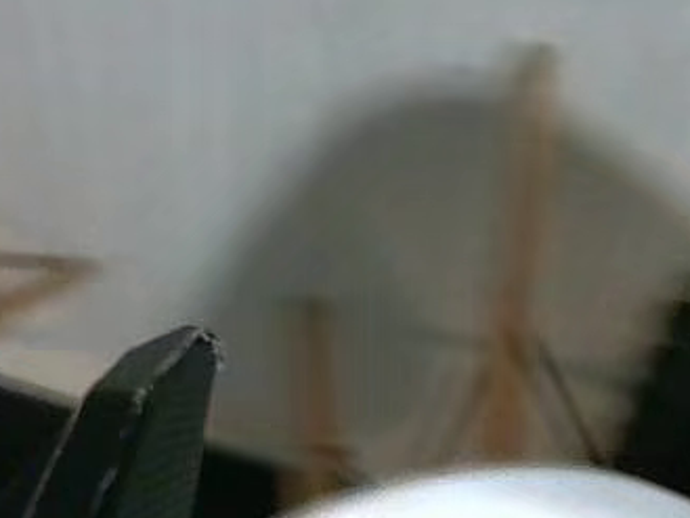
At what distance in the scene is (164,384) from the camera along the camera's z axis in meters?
0.092

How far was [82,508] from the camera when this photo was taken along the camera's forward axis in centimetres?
7.5

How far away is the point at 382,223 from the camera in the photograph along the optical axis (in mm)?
834

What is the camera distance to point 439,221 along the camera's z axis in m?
0.816

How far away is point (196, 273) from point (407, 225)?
0.789 ft

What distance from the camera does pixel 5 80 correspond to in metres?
0.878

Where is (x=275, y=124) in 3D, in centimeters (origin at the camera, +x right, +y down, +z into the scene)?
(-6.5, -12.9, 83.0)

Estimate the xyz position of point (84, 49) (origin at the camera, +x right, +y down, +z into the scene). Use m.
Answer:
(-0.250, -0.204, 0.847)

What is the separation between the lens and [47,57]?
0.858 metres

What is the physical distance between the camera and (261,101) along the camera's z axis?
827mm

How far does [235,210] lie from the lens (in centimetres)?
87.3

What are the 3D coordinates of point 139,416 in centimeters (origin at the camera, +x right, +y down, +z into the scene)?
(-2.0, 1.5, 8.5)

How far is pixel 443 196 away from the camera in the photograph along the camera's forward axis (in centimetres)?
80.7
